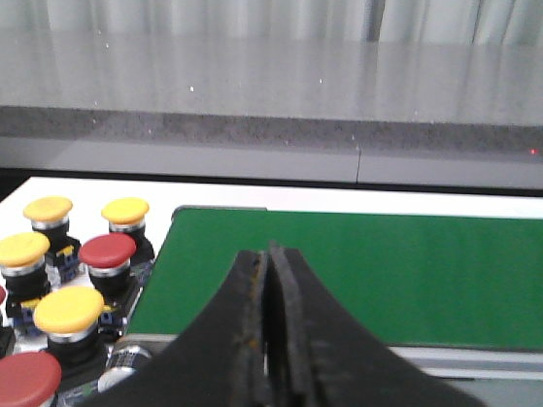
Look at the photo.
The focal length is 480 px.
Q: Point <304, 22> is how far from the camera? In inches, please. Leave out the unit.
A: 39.6
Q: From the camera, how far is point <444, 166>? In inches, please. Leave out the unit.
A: 22.8
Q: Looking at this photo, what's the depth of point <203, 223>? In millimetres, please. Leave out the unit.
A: 384
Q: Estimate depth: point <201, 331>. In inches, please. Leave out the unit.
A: 3.1
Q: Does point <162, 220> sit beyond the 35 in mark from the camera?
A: no
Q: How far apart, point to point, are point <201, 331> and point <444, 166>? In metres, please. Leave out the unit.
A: 0.550
